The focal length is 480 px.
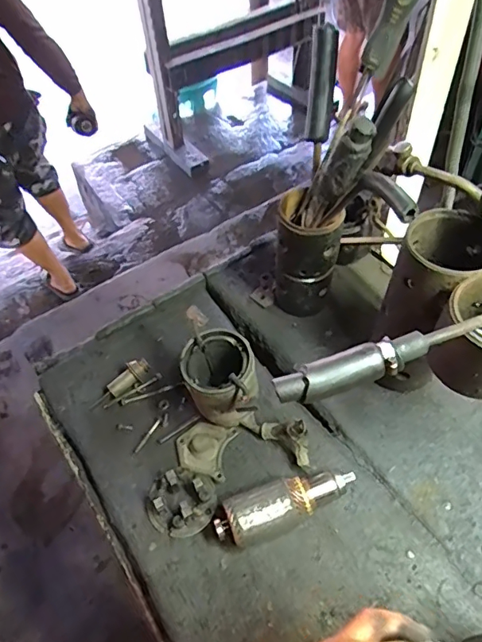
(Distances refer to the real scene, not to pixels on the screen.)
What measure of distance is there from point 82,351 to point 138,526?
0.265 metres

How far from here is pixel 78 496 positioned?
4.974ft

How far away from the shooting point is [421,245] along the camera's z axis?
0.517 meters

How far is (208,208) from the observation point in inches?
103.28

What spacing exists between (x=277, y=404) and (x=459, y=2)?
18.64 inches

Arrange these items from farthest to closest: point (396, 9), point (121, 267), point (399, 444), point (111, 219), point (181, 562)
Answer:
point (111, 219), point (121, 267), point (399, 444), point (181, 562), point (396, 9)

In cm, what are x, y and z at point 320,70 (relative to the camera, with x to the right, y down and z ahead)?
(8.8, -27.6, 52.7)

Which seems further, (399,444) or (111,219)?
(111,219)

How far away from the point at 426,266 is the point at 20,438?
58.31 inches

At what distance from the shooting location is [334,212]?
537 mm

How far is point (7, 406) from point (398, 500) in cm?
147.6

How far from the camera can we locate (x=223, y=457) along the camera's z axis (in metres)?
0.598

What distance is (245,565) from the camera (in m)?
0.524

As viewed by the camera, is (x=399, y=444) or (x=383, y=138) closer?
(x=383, y=138)

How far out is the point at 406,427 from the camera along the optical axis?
59.2 cm

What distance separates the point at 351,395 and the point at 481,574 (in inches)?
9.13

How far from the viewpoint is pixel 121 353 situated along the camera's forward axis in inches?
27.38

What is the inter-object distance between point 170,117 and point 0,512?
2186 mm

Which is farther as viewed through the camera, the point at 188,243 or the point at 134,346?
the point at 188,243

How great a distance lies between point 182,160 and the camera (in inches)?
108.81

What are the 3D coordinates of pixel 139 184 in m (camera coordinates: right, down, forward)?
(-0.570, -0.767, 2.691)

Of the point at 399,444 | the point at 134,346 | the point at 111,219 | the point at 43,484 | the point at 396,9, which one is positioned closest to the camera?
the point at 396,9

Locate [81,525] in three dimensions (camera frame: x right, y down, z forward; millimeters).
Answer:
(-496, 638, 1490)
